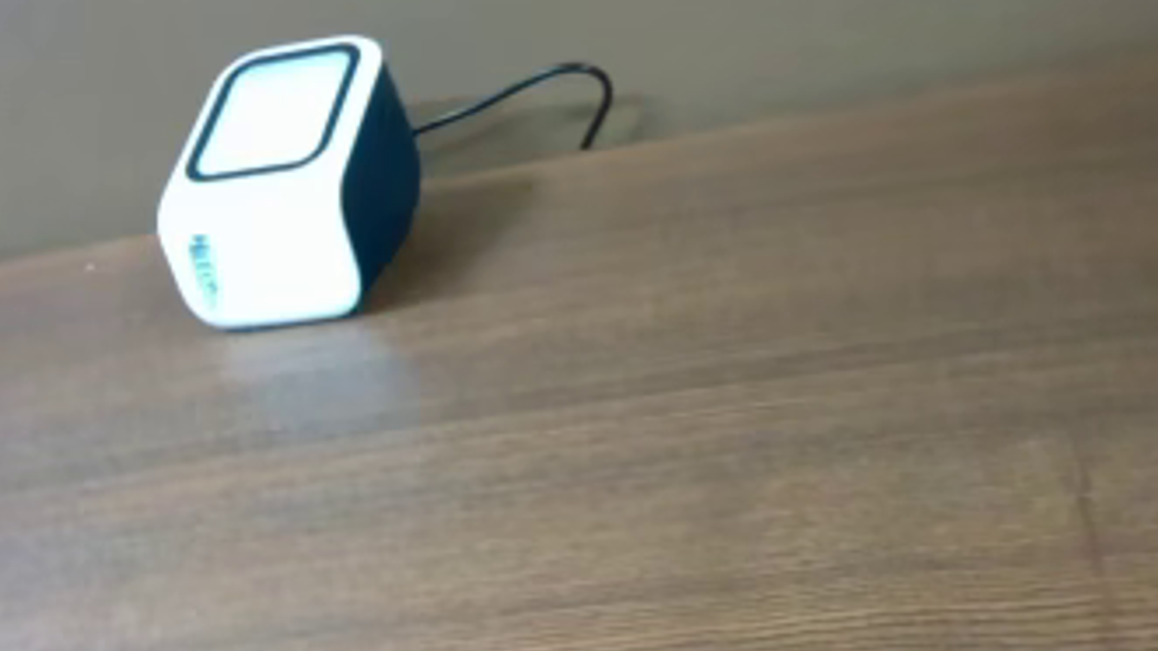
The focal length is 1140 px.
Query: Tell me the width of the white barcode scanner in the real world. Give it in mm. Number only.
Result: 113
